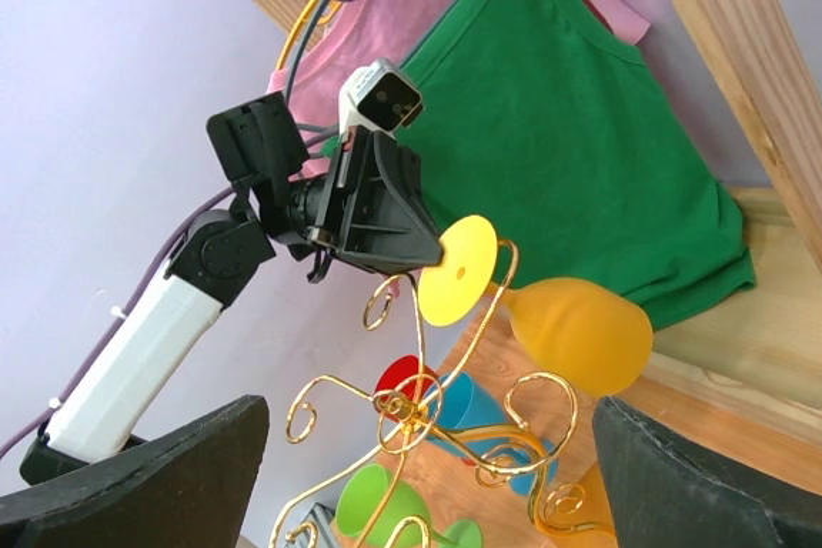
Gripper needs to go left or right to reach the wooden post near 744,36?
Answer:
Right
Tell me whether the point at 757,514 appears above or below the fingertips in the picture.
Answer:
Below
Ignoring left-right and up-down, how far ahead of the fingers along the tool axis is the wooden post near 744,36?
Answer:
Approx. 23.6 cm
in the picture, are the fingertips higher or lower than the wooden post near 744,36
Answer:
Lower
